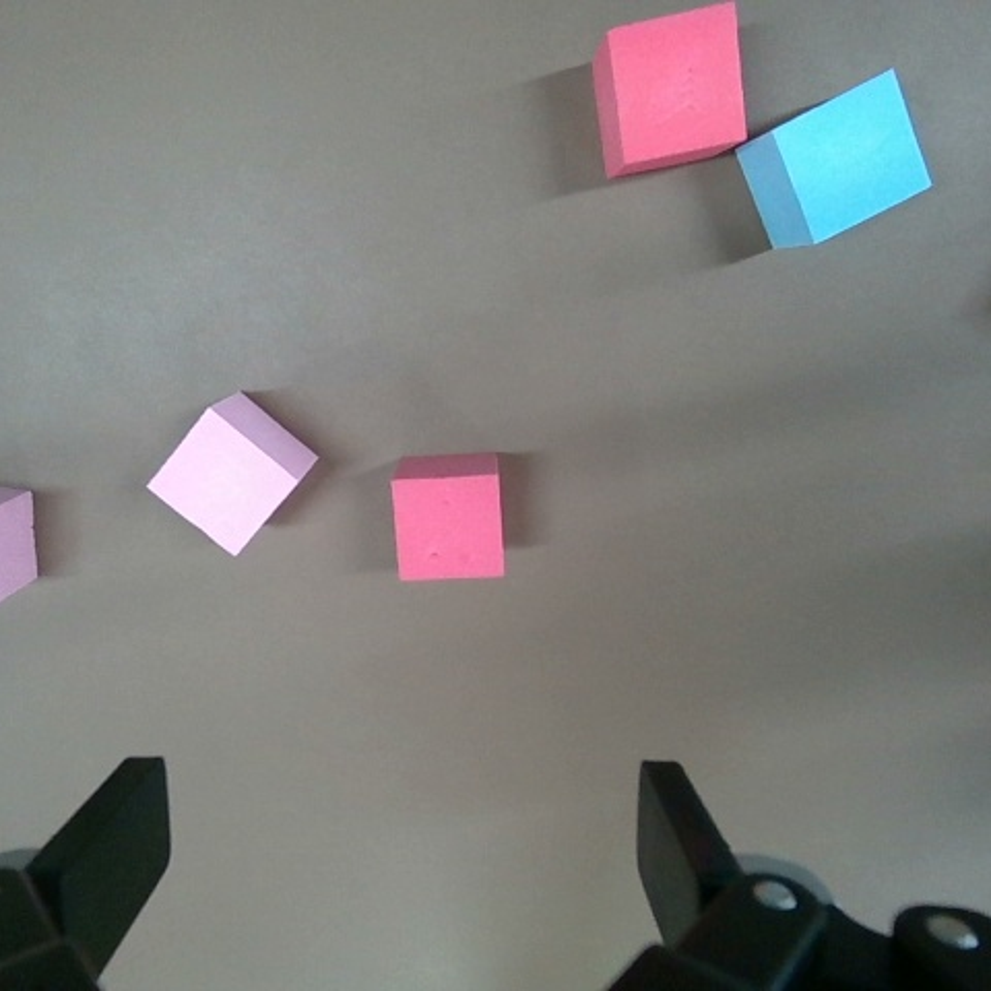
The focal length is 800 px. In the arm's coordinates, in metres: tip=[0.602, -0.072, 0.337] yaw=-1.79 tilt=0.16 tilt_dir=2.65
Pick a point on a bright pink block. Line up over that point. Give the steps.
Bright pink block: pixel (449, 494)
Going straight down, the gripper lands at: (455, 494)
Gap right in the image ≈ -0.004 m
Gap up in the image ≈ 0.000 m
Image right, in the arm's axes = (cos(yaw), sin(yaw)) = (cos(-1.79), sin(-1.79)) = (-0.217, -0.976)
Image up, in the arm's axes = (-sin(yaw), cos(yaw)) = (0.976, -0.217)
Move = gap right * image right + gap up * image up = -0.004 * (-0.217, -0.976) + 0.000 * (0.976, -0.217) = (0.001, 0.004) m
Target = tip + move = (0.602, -0.072) + (0.001, 0.004) = (0.603, -0.068) m
Length of the move = sqrt(0.001^2 + 0.004^2) = 0.004 m
Lined up to begin with (within 0.02 m)? 0.004 < 0.02, so yes
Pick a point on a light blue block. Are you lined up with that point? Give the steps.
Light blue block: pixel (839, 164)
Going straight down, the gripper lands at: (455, 494)
Gap right in the image ≈ 0.189 m
Gap up in the image ≈ 0.166 m
Image right, in the arm's axes = (cos(yaw), sin(yaw)) = (cos(-1.79), sin(-1.79)) = (-0.217, -0.976)
Image up, in the arm's axes = (-sin(yaw), cos(yaw)) = (0.976, -0.217)
Move = gap right * image right + gap up * image up = 0.189 * (-0.217, -0.976) + 0.166 * (0.976, -0.217) = (0.121, -0.220) m
Target = tip + move = (0.602, -0.072) + (0.121, -0.220) = (0.723, -0.292) m
Length of the move = sqrt(0.121^2 + (-0.220)^2) = 0.251 m
Lined up (within 0.02 m)? 0.251 >= 0.02, so no
